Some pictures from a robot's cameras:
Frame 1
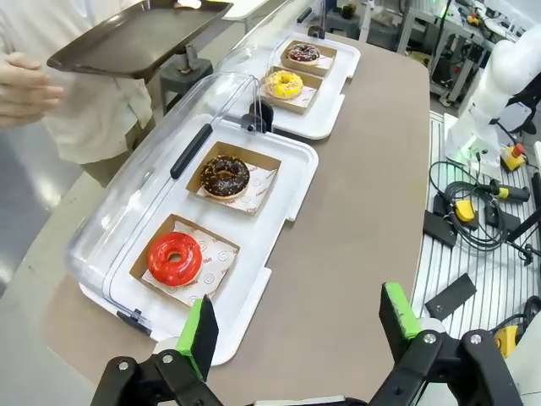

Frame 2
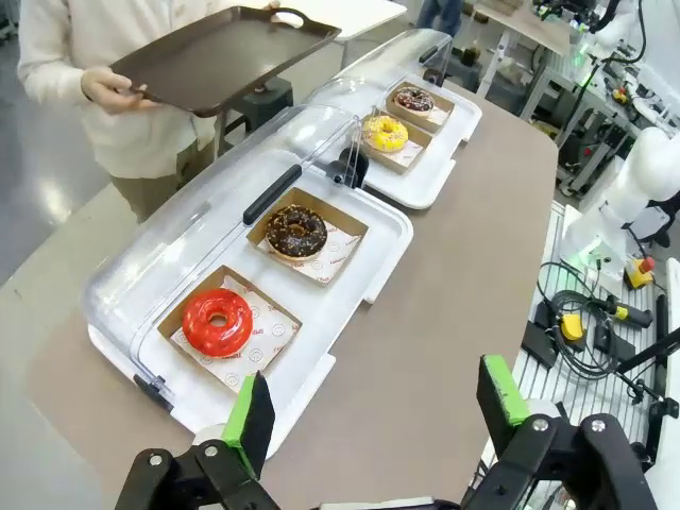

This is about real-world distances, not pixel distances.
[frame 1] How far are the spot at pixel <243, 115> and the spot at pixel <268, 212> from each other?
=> 214mm
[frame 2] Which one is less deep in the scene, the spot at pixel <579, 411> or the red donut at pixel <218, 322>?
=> The red donut at pixel <218, 322>
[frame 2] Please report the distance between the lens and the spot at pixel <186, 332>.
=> 454mm
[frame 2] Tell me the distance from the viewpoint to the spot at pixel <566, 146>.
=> 2315mm
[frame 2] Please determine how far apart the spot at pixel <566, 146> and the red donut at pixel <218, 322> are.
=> 2701mm
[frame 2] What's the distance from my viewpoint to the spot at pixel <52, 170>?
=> 1702mm
